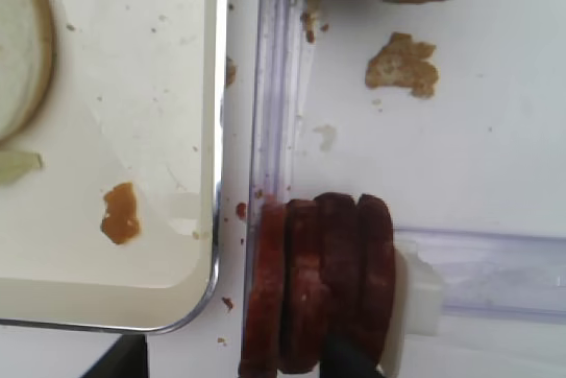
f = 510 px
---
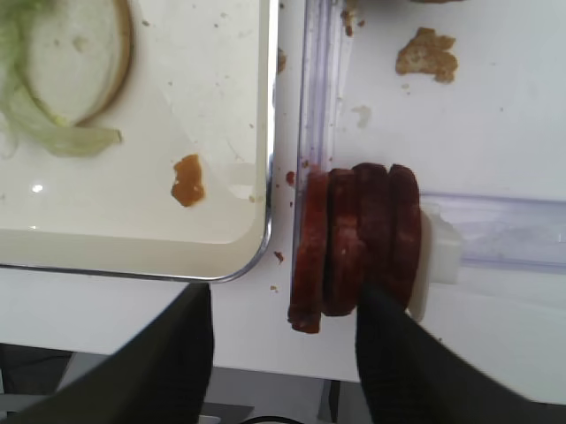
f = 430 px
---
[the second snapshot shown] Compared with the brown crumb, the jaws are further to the left in the image.
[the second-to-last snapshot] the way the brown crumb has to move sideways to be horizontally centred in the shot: left.
